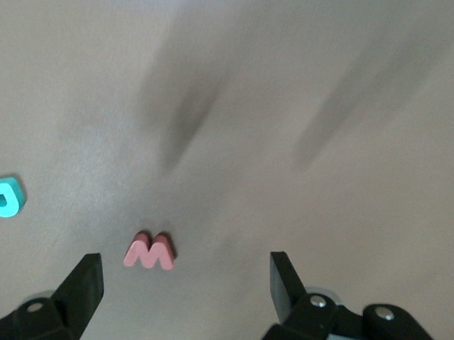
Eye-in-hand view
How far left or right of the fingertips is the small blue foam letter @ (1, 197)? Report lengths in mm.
left by 127
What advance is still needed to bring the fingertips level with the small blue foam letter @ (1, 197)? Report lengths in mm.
51
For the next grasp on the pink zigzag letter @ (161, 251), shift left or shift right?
left
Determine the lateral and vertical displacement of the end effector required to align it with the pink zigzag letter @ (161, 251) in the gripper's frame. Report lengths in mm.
left by 21, down by 22
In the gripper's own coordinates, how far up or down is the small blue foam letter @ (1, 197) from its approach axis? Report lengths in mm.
up by 19
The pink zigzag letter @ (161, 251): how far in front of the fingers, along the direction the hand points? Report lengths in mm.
55
